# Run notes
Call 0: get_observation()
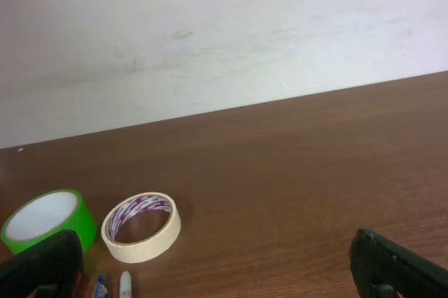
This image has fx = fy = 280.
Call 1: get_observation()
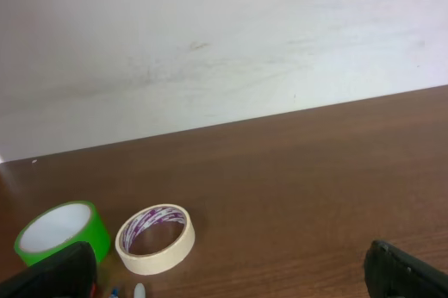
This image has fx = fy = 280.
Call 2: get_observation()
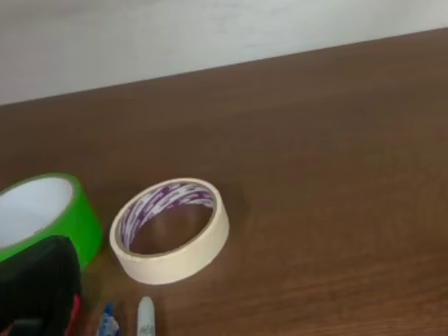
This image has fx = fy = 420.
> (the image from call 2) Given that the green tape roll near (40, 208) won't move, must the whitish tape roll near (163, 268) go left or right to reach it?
Left
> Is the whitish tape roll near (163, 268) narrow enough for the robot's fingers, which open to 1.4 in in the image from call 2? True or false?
False
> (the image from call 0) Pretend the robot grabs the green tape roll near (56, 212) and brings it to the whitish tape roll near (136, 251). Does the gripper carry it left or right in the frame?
Right
